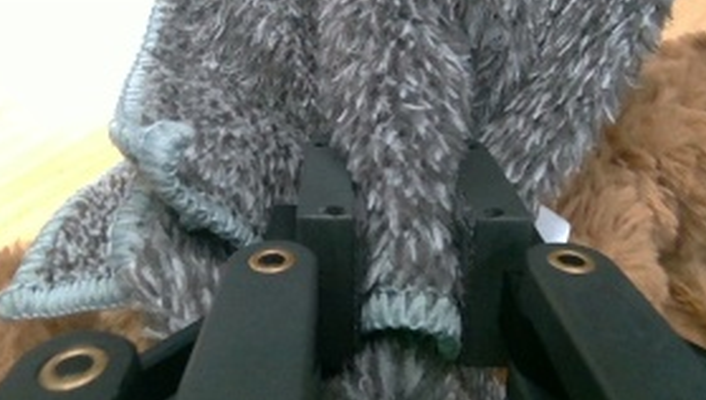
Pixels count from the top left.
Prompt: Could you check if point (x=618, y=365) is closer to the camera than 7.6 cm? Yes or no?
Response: Yes

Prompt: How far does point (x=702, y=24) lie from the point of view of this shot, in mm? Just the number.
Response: 324

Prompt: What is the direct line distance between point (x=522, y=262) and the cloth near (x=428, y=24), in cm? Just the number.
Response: 4.7

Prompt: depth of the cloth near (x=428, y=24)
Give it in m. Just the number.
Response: 0.101

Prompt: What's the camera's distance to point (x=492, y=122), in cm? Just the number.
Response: 11.5

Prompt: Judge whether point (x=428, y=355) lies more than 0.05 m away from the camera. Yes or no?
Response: Yes

